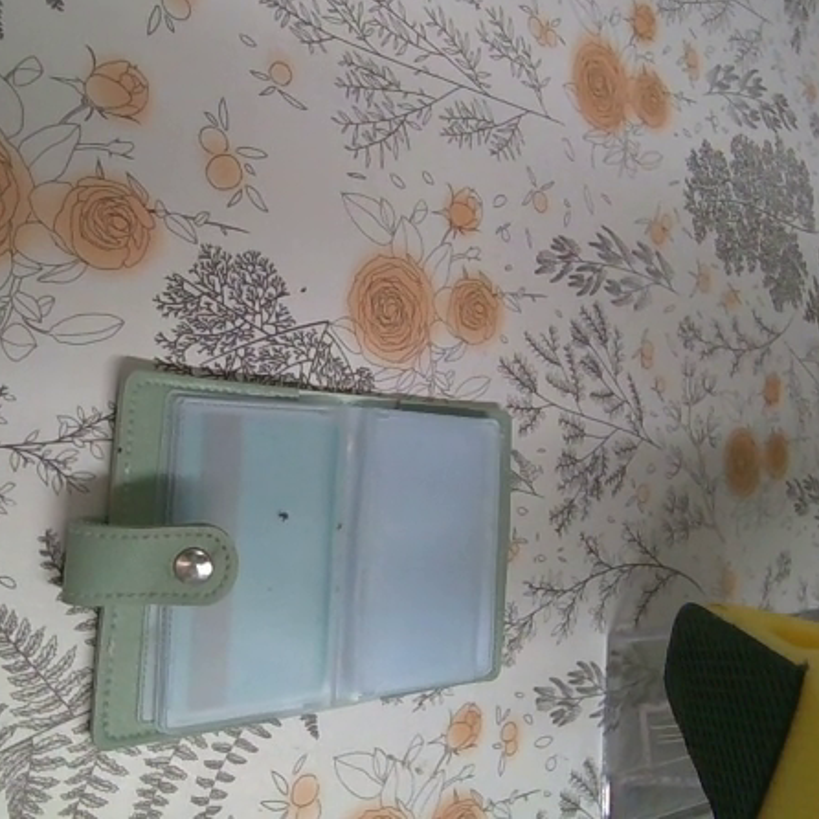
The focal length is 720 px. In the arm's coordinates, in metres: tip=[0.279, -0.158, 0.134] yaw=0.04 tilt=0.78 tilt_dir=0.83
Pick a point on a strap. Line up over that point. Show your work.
Strap: at (118, 562)
Spot straight below the gripper: (80, 544)
Gap right in the picture ≈ 0.009 m
Gap up in the picture ≈ -0.005 m
Picture right, in the arm's axes = (cos(yaw), sin(yaw)) = (cos(0.04), sin(0.04)) = (0.999, 0.040)
Picture up, in the arm's axes = (-sin(yaw), cos(yaw)) = (-0.040, 0.999)
Move = gap right · picture right + gap up · picture up = 0.009 · (0.999, 0.040) + (-0.005) · (-0.040, 0.999) = (0.009, -0.005) m
New position = tip + move = (0.279, -0.158) + (0.009, -0.005) = (0.288, -0.163) m
Distance to move = √(0.009² + (-0.005)²) = 0.010 m
Already lined up (within 0.02 m)? 0.010 < 0.02, so yes
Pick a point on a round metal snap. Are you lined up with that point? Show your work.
Round metal snap: at (191, 566)
Spot straight below the gripper: (80, 544)
Gap right in the picture ≈ 0.027 m
Gap up in the picture ≈ -0.007 m
Picture right, in the arm's axes = (cos(yaw), sin(yaw)) = (cos(0.04), sin(0.04)) = (0.999, 0.040)
Picture up, in the arm's axes = (-sin(yaw), cos(yaw)) = (-0.040, 0.999)
Move = gap right · picture right + gap up · picture up = 0.027 · (0.999, 0.040) + (-0.007) · (-0.040, 0.999) = (0.027, -0.006) m
New position = tip + move = (0.279, -0.158) + (0.027, -0.006) = (0.306, -0.164) m
Distance to move = √(0.027² + (-0.006)²) = 0.028 m
Lined up (within 0.02 m)? 0.028 ≥ 0.02, so no
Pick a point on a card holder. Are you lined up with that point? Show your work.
Card holder: at (349, 542)
Spot straight below the gripper: (80, 544)
Gap right in the picture ≈ 0.091 m
Gap up in the picture ≈ -0.010 m
Picture right, in the arm's axes = (cos(yaw), sin(yaw)) = (cos(0.04), sin(0.04)) = (0.999, 0.040)
Picture up, in the arm's axes = (-sin(yaw), cos(yaw)) = (-0.040, 0.999)
Move = gap right · picture right + gap up · picture up = 0.091 · (0.999, 0.040) + (-0.010) · (-0.040, 0.999) = (0.091, -0.006) m
New position = tip + move = (0.279, -0.158) + (0.091, -0.006) = (0.370, -0.164) m
Distance to move = √(0.091² + (-0.006)²) = 0.091 m
Lined up (within 0.02 m)? 0.091 ≥ 0.02, so no
